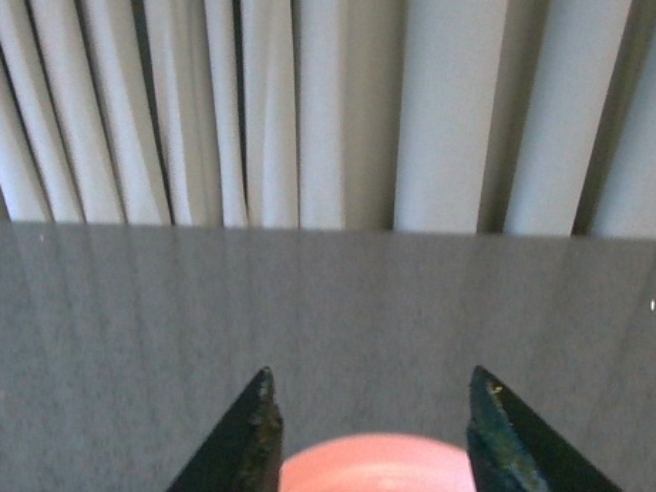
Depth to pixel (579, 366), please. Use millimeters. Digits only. 472
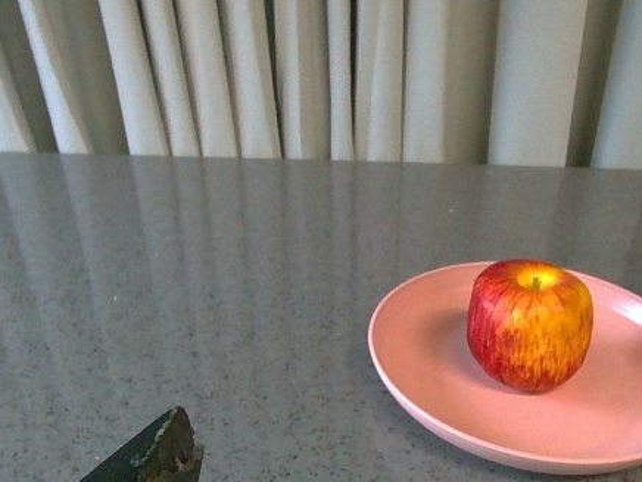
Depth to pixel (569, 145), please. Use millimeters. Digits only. 726
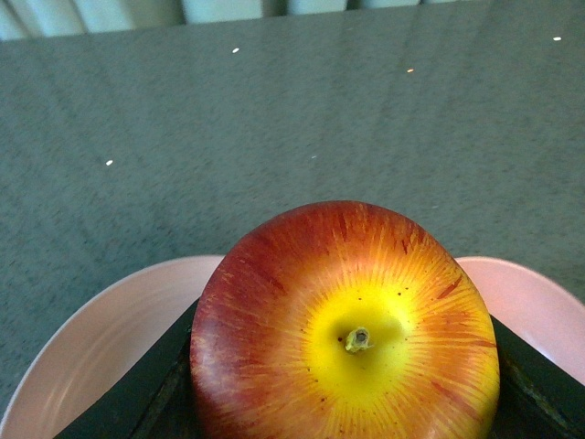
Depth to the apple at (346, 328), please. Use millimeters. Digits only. 72
